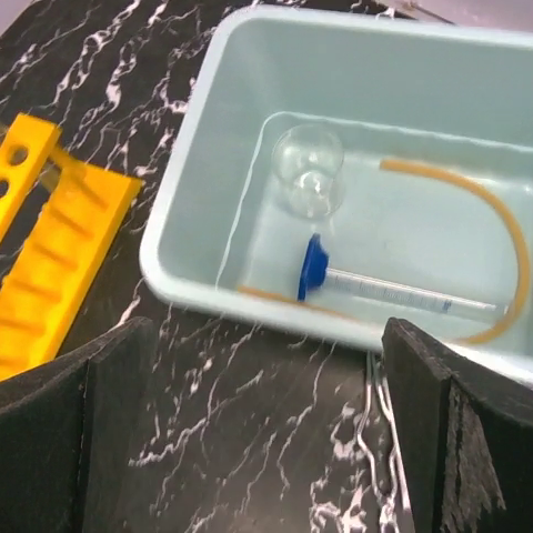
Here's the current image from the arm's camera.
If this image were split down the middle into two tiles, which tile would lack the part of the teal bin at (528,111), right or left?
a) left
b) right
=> a)
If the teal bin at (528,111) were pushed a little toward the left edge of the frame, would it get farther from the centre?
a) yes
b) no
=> b)
